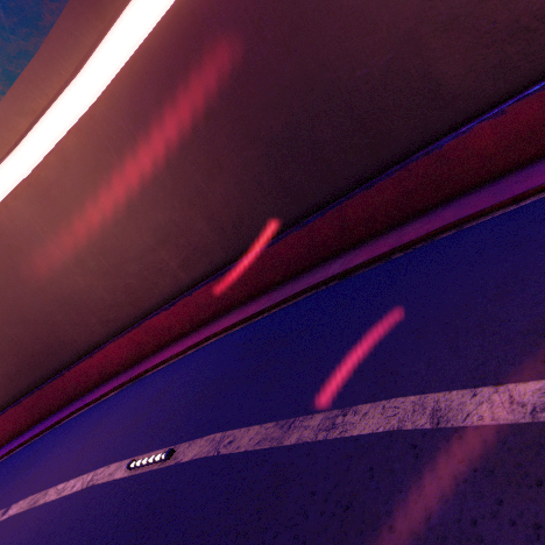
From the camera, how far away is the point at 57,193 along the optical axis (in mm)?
13820

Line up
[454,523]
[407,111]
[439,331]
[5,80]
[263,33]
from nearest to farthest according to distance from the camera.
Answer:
[454,523] → [439,331] → [407,111] → [263,33] → [5,80]

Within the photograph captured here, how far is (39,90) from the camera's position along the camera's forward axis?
12.0 m

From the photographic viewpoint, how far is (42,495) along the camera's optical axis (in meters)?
8.24

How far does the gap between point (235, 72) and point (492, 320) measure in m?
9.05

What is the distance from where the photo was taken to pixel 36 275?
15.2 m

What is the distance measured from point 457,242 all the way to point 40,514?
9599mm

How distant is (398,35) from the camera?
8251 millimetres

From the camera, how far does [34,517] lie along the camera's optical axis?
736 cm

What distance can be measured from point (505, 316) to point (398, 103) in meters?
6.53

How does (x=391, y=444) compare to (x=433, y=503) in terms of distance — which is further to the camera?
(x=391, y=444)

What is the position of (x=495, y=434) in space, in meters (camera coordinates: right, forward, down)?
(1.79, 2.80, 1.31)

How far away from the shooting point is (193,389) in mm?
8332

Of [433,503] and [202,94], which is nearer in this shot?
[433,503]

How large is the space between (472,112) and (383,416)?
24.2 feet

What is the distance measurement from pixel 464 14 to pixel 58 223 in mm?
13729

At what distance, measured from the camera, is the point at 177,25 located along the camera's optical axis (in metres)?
10.3

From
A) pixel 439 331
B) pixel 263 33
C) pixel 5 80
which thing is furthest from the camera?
pixel 5 80

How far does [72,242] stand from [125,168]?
3.86 m

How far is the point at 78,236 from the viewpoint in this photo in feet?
46.8

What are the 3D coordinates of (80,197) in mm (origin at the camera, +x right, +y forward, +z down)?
(-6593, 13603, -2534)

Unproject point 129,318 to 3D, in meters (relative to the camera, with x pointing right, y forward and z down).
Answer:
(-5.60, 15.02, 1.88)

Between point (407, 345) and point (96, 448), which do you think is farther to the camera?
point (96, 448)
